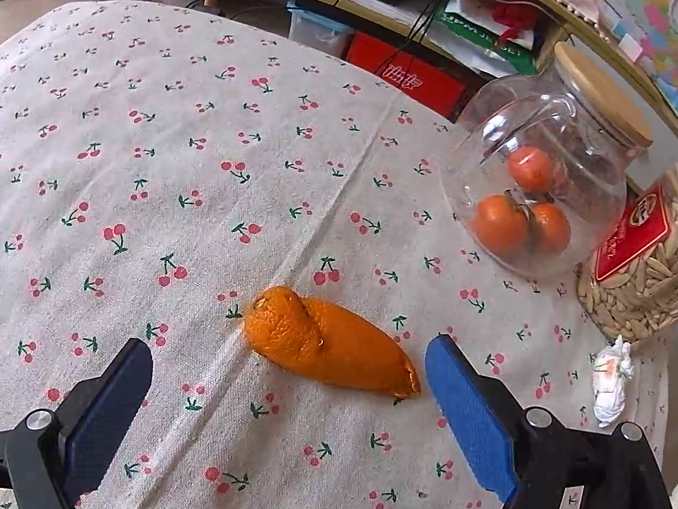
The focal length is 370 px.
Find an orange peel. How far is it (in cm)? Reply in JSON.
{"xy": [327, 348], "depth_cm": 14.9}
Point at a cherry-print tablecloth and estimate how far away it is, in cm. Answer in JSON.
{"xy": [116, 146], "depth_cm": 20.5}
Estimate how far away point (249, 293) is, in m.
0.174
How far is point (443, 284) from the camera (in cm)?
20.0
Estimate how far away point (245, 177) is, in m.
0.207
